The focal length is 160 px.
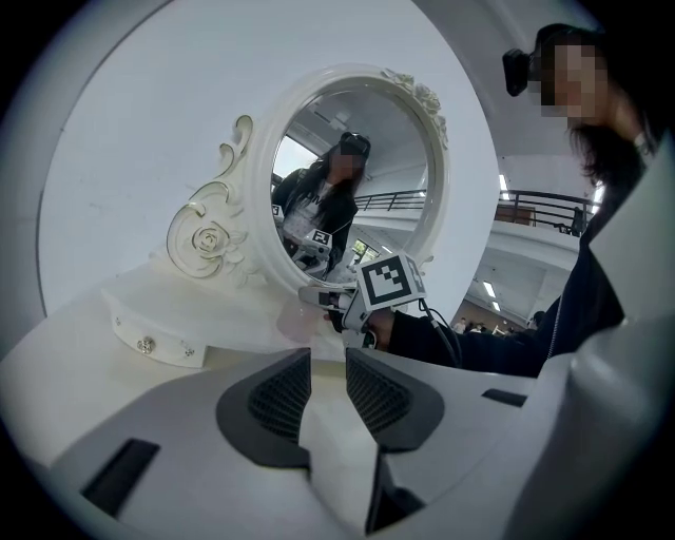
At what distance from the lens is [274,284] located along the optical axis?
30.5 cm

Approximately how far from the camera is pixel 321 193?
1.070 ft

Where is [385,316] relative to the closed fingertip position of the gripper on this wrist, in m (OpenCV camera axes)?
(0.069, 0.019, 0.121)

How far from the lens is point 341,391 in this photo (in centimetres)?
33.8

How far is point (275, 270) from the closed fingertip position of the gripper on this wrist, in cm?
22.8

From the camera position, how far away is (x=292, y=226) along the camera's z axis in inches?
12.50

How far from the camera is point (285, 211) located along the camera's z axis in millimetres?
301

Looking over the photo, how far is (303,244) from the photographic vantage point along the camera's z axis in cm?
33.6

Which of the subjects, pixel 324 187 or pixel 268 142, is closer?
pixel 268 142

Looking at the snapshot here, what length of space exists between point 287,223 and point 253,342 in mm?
230

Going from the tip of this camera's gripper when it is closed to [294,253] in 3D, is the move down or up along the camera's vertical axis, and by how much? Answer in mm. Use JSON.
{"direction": "up", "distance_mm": 87}

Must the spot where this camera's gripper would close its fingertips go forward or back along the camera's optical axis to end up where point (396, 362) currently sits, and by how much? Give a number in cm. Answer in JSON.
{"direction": "back", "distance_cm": 2.9}

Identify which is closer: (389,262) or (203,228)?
(389,262)

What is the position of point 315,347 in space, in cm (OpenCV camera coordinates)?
(-3.9, 15.8, 30.0)

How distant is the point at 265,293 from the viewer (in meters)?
0.30

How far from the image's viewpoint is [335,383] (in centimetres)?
34.4

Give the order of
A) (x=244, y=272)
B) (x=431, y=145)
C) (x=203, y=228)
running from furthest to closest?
(x=431, y=145) → (x=244, y=272) → (x=203, y=228)

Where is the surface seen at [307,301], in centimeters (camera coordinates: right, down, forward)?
(-4.5, 5.2, 25.4)

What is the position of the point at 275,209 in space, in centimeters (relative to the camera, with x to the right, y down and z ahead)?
(-11.6, -11.7, 28.8)

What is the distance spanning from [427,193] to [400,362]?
0.53 metres

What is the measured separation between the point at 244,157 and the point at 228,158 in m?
0.03

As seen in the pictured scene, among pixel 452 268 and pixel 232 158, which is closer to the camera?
pixel 232 158

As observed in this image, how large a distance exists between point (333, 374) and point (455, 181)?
2.314 feet

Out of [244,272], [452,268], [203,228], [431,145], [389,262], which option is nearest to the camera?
[389,262]

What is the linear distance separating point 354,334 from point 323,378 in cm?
21.2

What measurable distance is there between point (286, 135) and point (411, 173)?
0.36 meters

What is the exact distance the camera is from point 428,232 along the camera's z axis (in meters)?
0.43
